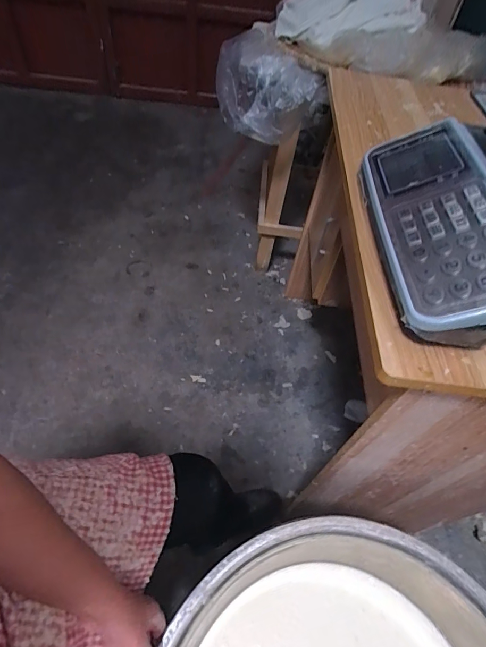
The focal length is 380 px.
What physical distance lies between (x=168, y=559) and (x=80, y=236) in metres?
1.239

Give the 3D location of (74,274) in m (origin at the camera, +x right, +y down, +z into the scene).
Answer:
(-0.614, -0.179, 1.369)

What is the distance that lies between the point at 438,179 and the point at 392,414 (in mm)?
278

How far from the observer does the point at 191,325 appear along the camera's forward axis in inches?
49.60

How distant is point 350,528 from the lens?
22.44 inches

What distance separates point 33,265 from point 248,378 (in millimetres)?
944

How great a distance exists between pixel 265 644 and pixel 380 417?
410 mm

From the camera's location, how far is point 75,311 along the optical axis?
50.00 inches

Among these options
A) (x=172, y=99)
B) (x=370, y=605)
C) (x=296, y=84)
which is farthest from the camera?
(x=172, y=99)

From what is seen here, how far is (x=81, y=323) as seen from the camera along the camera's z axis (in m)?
1.254

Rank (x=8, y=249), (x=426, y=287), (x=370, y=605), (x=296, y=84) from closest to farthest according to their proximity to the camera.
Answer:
1. (x=426, y=287)
2. (x=370, y=605)
3. (x=296, y=84)
4. (x=8, y=249)

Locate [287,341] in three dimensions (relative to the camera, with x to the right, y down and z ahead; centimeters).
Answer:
(14.8, 5.9, 124.0)

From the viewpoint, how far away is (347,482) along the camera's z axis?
0.658 metres

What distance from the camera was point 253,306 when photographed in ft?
4.278

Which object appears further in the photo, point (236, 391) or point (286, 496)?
point (236, 391)

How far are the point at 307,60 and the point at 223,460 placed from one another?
98.9cm

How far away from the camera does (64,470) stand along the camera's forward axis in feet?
1.557

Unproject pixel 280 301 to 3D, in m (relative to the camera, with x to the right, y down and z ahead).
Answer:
(0.134, -0.079, 1.342)

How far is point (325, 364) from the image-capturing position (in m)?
1.202

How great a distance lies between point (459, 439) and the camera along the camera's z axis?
1.582 ft

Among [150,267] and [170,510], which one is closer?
[170,510]

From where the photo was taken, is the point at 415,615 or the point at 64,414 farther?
the point at 64,414

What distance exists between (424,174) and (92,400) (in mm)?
971
